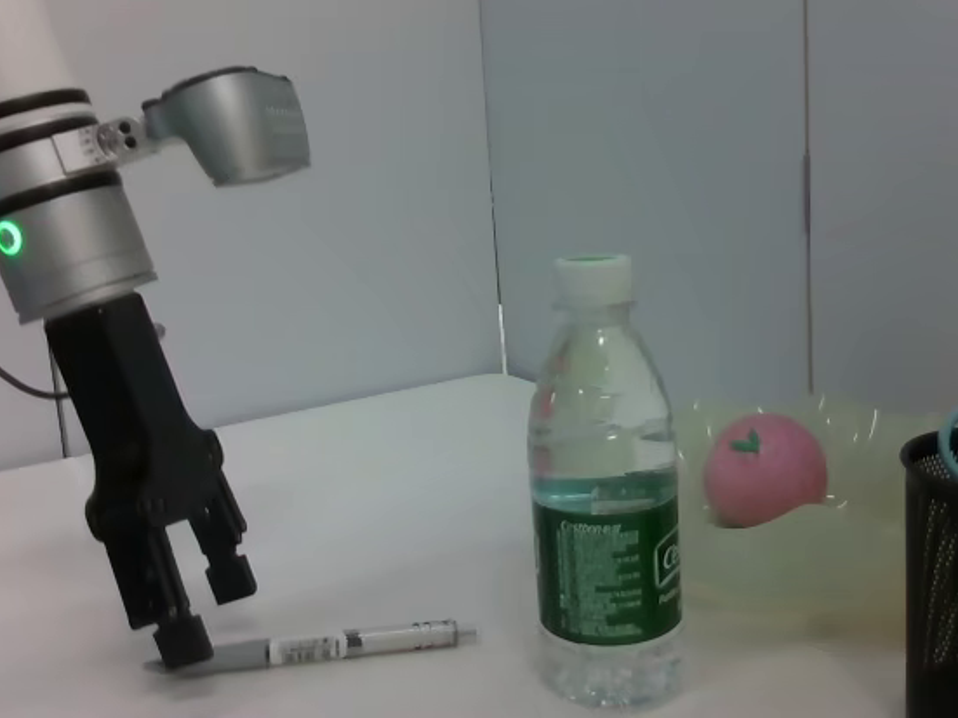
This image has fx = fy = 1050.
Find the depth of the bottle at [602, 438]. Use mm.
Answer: 402 mm
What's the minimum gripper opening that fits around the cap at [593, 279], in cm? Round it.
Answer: 2 cm
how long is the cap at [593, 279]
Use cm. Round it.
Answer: 3 cm
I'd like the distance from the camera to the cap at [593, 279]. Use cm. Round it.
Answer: 40 cm
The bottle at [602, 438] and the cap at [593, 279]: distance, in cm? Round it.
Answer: 6 cm
